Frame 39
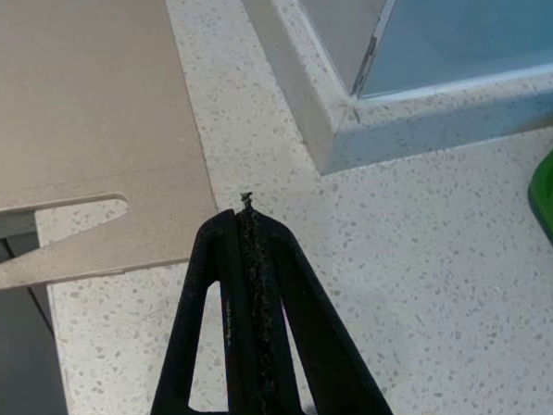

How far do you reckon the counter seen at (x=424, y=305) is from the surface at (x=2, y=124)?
10.9 in.
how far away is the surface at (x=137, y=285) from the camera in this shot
12.7 in.
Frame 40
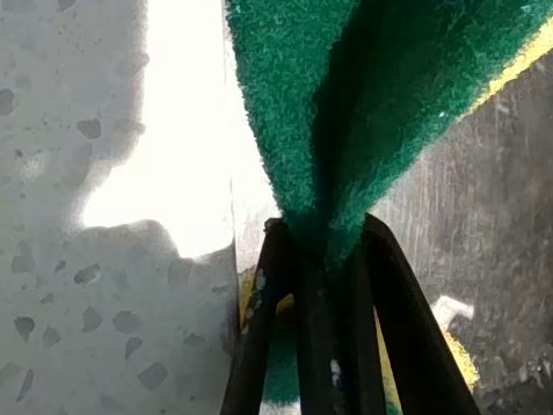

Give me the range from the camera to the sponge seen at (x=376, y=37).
4.1 in.
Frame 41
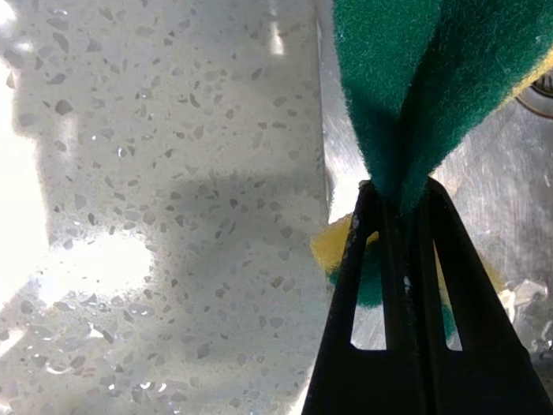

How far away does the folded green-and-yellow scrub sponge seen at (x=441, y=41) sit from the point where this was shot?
3.8 in.
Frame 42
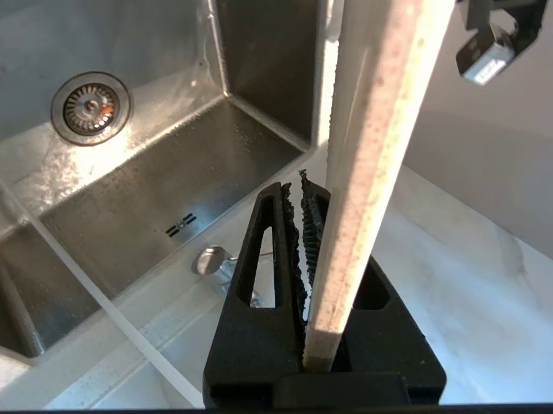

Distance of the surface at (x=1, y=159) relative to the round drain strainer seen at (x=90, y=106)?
5.3 in.
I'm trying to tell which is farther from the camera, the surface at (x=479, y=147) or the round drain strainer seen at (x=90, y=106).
The surface at (x=479, y=147).
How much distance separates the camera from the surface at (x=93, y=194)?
22.5 in.
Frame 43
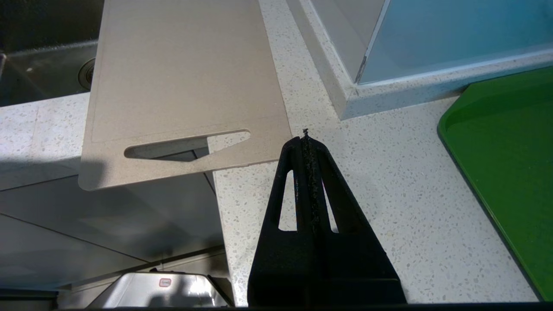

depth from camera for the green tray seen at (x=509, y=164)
13.7 in.
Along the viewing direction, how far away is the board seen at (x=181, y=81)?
15.4 in.
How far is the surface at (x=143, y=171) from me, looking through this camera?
12.9 in.
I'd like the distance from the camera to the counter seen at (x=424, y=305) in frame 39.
13.5 in.
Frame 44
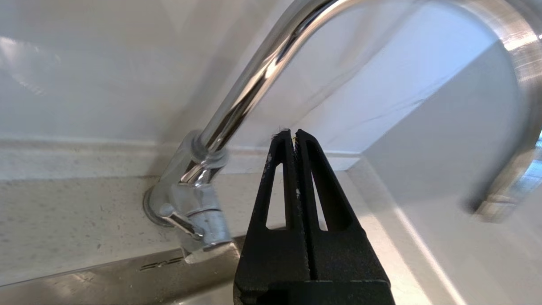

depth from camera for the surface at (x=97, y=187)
12.7 in.
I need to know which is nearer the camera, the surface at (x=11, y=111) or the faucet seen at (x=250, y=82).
The faucet seen at (x=250, y=82).
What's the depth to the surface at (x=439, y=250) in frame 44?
20.0 in.
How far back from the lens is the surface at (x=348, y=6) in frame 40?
4.1 in.
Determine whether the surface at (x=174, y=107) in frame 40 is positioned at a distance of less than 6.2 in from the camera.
Yes.
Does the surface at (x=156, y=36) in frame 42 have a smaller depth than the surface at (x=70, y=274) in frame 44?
No.
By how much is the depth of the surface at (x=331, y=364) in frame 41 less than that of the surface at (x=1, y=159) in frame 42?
14.9 in.
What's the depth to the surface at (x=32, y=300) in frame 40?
3.6 in.
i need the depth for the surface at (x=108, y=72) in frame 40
3.6 in.
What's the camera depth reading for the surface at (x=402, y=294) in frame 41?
3.6 in.
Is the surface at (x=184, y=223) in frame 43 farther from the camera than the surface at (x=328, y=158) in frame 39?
Yes.
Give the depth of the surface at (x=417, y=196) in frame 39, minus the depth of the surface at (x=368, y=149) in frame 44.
-8.3 in.
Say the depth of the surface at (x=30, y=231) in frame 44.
10.5 in.
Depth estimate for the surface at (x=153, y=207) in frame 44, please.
12.7 in.
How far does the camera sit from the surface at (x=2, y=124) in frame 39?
14.2 in.
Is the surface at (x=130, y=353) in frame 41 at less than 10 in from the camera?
Yes.
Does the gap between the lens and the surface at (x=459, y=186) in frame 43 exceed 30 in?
No.
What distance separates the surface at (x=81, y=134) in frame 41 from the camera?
6.1 in.
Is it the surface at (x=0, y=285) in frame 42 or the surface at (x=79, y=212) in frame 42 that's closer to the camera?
The surface at (x=0, y=285) in frame 42.
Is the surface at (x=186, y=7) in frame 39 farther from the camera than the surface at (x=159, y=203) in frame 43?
No.
